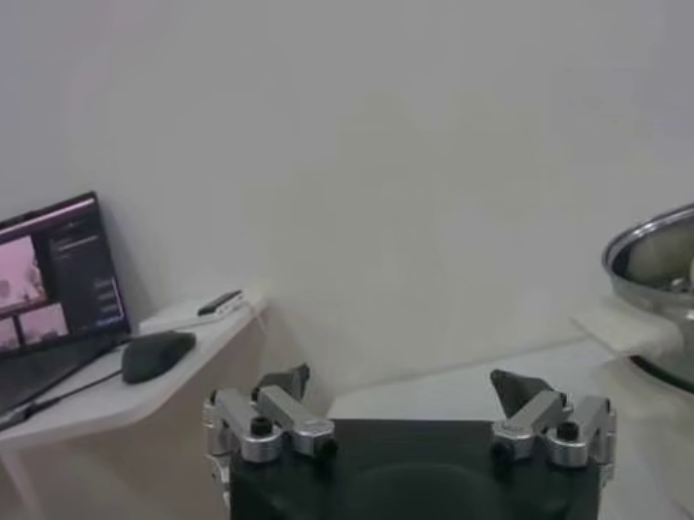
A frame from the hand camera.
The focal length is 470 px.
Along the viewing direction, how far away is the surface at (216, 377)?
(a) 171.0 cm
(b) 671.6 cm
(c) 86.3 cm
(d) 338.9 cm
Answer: (c) 86.3 cm
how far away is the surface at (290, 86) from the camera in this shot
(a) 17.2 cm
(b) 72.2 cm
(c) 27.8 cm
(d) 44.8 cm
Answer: (b) 72.2 cm
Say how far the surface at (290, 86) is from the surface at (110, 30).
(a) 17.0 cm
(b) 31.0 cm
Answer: (b) 31.0 cm
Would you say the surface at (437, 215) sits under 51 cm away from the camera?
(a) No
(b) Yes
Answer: (a) No
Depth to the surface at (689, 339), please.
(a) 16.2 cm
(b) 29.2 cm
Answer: (b) 29.2 cm
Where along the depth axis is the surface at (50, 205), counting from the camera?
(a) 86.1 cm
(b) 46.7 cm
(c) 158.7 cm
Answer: (a) 86.1 cm
